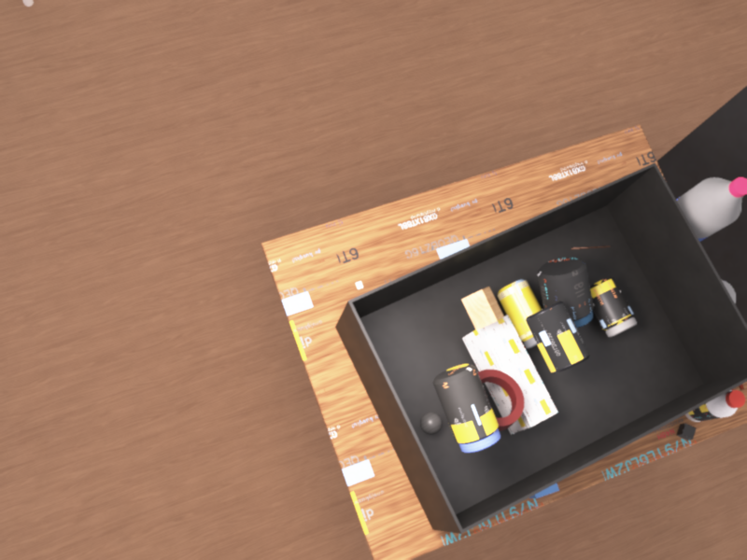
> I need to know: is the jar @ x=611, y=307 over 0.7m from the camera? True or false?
true
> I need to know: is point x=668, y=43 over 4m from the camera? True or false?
false
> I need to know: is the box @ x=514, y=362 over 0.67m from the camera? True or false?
true
